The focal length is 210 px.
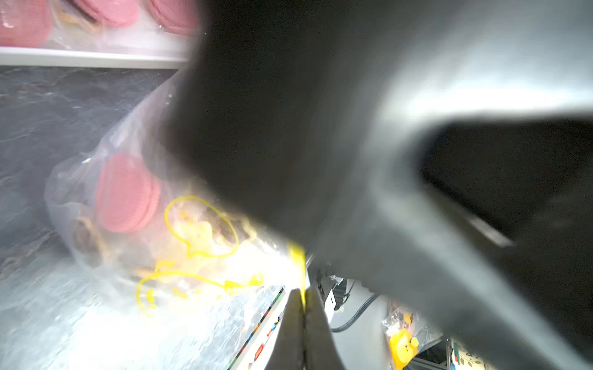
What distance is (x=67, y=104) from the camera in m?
0.140

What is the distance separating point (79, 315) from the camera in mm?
134

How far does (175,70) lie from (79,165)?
11.3cm

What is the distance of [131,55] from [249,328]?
273 millimetres

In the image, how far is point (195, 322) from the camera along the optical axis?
0.191 m

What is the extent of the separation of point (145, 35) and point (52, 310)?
0.196m

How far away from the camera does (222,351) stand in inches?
8.23

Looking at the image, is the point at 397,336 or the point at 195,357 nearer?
the point at 195,357

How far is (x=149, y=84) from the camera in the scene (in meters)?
0.181

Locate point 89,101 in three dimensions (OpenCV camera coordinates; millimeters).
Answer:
(-150, -54, 148)

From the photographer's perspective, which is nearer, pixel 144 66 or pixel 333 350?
pixel 333 350

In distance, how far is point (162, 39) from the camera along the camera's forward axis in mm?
185

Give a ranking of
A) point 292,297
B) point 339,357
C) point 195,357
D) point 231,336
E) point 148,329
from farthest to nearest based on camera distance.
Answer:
1. point 231,336
2. point 195,357
3. point 148,329
4. point 292,297
5. point 339,357

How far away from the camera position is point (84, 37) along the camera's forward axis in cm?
14.3

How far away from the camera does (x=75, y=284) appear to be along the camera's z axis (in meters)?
0.134

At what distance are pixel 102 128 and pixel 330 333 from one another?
196 mm

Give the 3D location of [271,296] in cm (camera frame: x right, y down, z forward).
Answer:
(-3.6, 13.8, 27.0)

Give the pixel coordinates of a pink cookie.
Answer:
[127, 193]
